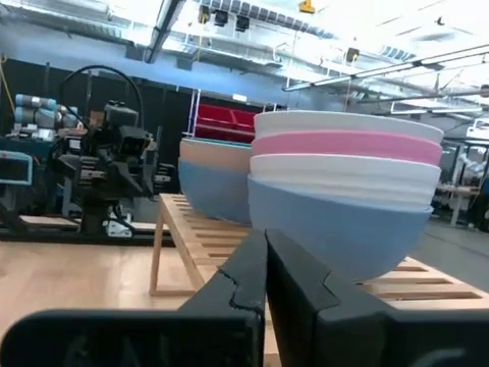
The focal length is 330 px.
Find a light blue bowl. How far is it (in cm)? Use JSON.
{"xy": [361, 238], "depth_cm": 21.5}
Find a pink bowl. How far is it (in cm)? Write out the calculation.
Location: (331, 142)
Edge pixels: (255, 140), (441, 150)
Size in the image = √((441 − 255)² + (150 − 140)²) = 186 px
Actual size ≈ 13.1 cm
Depth = focal length × actual size / size in the image = 330 × 13.1 / 186 = 23.2 cm
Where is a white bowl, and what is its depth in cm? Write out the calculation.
Location: (281, 121)
Edge pixels: (255, 123), (438, 128)
Size in the image = √((438 − 255)² + (128 − 123)²) = 183 px
Actual size ≈ 12.8 cm
Depth = focal length × actual size / size in the image = 330 × 12.8 / 183 = 23.1 cm
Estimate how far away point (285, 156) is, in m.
0.23
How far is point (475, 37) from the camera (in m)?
4.27
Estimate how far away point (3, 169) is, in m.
2.36
